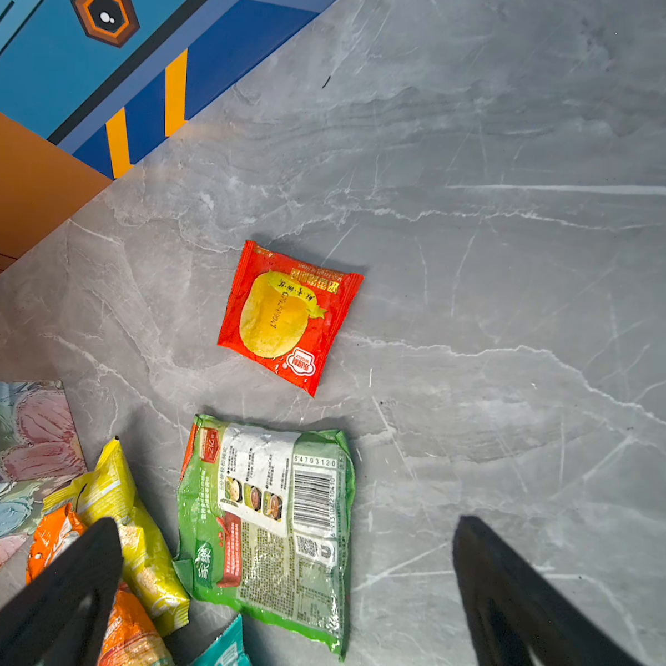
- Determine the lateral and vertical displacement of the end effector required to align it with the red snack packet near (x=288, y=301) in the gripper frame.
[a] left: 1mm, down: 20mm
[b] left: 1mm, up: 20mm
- a
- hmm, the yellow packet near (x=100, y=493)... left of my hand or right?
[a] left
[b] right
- a
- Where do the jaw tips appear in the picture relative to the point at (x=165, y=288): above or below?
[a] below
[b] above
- a
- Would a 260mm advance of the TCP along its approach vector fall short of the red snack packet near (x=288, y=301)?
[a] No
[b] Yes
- a
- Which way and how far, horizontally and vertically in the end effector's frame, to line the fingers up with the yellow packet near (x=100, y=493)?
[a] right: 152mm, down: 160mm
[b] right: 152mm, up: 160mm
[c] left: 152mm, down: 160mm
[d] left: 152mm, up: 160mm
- c
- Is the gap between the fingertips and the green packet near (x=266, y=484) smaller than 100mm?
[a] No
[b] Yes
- a
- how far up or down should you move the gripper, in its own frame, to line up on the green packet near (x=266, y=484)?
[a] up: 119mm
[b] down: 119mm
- b
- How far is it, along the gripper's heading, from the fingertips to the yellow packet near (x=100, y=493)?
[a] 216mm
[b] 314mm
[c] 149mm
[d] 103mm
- c
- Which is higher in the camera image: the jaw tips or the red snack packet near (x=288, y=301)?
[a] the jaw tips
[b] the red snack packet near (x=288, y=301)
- b
